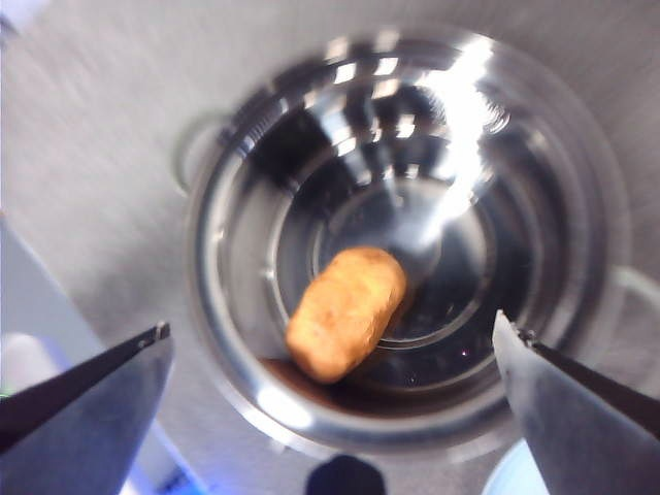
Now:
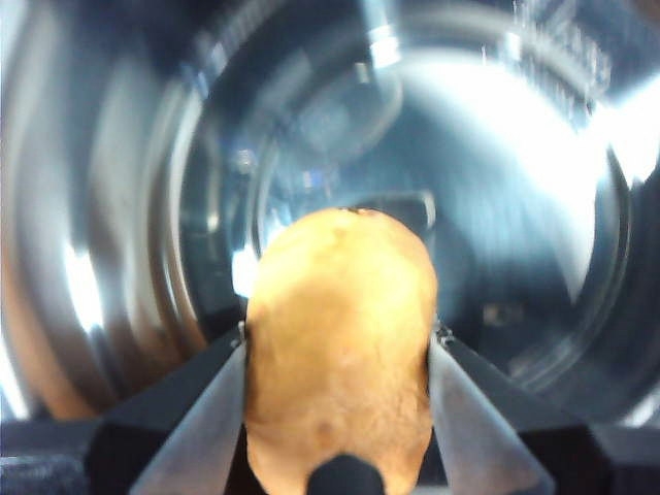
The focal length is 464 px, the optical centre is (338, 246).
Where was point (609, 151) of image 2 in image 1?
[469, 210]
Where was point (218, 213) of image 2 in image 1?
[286, 255]
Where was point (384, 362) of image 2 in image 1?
[349, 284]
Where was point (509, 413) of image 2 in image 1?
on the gripper
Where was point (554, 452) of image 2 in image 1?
on the gripper
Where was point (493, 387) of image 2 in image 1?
on the gripper
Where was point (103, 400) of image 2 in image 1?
on the gripper
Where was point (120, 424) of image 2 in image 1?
on the gripper
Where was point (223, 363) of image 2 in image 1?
on the gripper
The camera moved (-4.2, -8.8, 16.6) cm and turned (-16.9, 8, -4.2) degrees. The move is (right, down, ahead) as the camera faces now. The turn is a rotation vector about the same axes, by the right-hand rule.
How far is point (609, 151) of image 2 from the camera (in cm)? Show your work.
Same point in image 1: (469, 210)
Lens distortion: small
With the camera's turn undone = (469, 210) rotated by (16.9, -8, 4.2) degrees = (415, 76)
Parallax in x = 415 − 609 = -194 px
Pixels from centre = 415 − 338 = 77 px
Depth = (focal length × move right − pixels from centre × move ahead) ÷ parallax = (464 × (-4.2) − 77 × 16.6) ÷ (-194) = (-1948.8 − 1278.2) ÷ (-194) = -3227 ÷ (-194) = 16.6 cm
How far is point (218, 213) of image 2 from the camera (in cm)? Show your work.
Same point in image 1: (286, 255)
Lens distortion: small
With the camera's turn undone = (286, 255) rotated by (16.9, -8, 4.2) degrees = (220, 106)
Parallax in y = 106 − 213 = -107 px
Pixels from centre = 106 − 246 = -140 px
Depth = (focal length × move down − pixels from centre × move ahead) ÷ parallax = (464 × (-8.8) − (-140) × 16.6) ÷ (-107) = (-4083.2 − (-2324)) ÷ (-107) = -1759.2 ÷ (-107) = 16.4 cm
